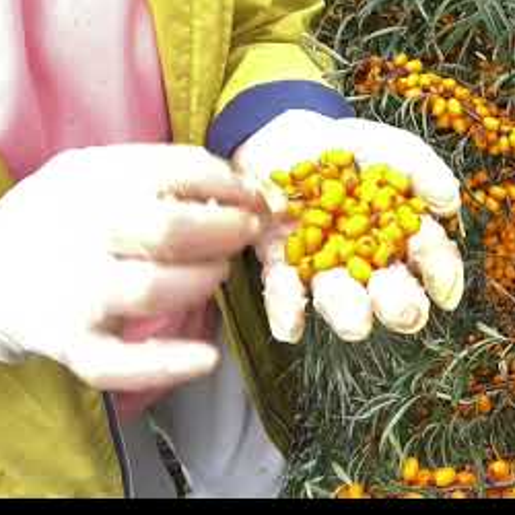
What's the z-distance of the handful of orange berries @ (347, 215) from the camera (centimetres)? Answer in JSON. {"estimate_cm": 78.1}
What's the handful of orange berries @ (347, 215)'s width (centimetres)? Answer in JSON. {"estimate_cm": 8.4}
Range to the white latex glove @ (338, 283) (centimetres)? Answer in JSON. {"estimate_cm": 77.3}
